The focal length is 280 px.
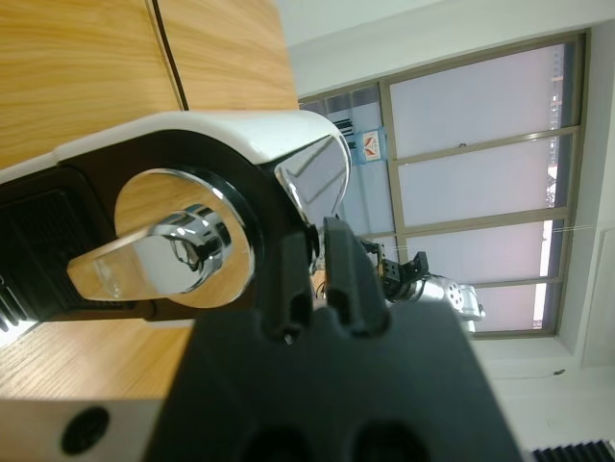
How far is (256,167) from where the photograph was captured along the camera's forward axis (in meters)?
0.107

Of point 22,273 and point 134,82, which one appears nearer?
point 22,273

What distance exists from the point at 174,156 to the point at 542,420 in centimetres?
274.0

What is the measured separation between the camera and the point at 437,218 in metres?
2.250

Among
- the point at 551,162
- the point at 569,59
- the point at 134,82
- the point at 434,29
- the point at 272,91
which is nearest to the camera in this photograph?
the point at 134,82

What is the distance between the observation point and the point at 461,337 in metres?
0.052

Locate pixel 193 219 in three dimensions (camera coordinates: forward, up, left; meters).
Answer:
(0.106, 0.011, 0.045)

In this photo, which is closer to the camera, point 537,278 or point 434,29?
point 434,29

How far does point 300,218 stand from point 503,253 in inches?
103.15

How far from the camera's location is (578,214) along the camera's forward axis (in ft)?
6.376

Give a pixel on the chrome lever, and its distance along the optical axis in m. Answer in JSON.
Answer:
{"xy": [169, 255], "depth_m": 0.101}

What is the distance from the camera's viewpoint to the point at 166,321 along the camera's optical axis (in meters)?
0.159

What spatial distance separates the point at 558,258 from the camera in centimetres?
217.7

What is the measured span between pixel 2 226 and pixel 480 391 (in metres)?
0.226

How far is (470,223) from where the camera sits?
2220 millimetres

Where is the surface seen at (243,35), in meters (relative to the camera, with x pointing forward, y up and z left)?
(0.598, 0.451, 0.148)

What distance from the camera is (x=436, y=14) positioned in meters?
1.536

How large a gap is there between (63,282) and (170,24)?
1.275ft
